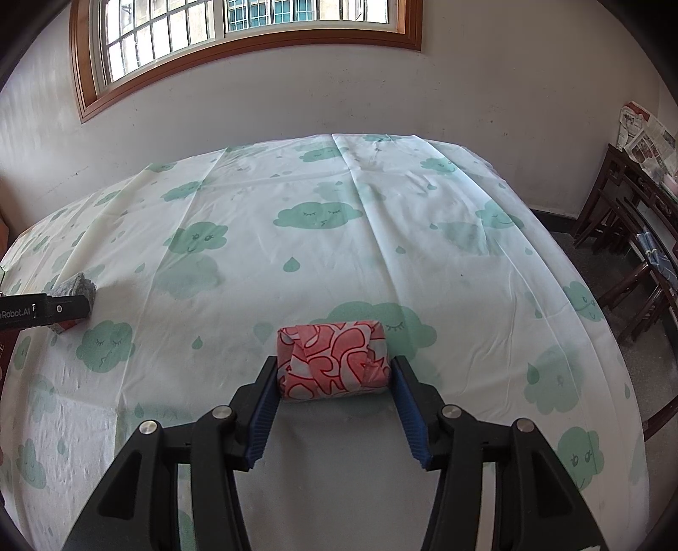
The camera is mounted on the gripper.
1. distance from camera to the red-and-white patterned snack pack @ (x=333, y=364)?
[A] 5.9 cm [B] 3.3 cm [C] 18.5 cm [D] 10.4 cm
D
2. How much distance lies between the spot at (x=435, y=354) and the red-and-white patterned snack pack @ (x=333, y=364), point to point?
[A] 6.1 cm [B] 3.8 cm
A
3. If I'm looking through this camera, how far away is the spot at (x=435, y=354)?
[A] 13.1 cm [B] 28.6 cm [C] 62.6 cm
A
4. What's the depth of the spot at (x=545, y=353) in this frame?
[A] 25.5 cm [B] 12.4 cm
B
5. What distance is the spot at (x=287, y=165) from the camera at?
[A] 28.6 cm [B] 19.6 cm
A
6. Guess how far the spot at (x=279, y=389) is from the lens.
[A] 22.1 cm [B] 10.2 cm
B
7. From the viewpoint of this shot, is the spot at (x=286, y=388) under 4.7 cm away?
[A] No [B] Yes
A
